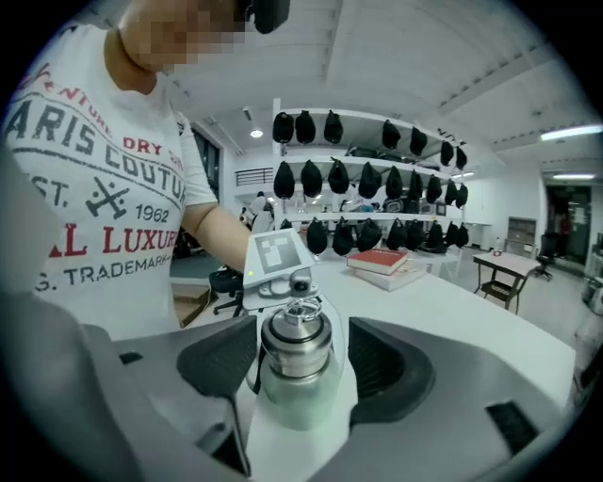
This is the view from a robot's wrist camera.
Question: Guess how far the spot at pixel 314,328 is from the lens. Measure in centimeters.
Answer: 8.7

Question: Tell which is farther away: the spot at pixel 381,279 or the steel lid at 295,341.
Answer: spot at pixel 381,279

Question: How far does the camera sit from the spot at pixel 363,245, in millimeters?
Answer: 981

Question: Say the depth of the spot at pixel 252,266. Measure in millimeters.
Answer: 154

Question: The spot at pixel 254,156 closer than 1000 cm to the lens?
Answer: yep

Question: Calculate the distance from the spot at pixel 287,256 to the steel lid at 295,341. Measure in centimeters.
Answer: 10.5

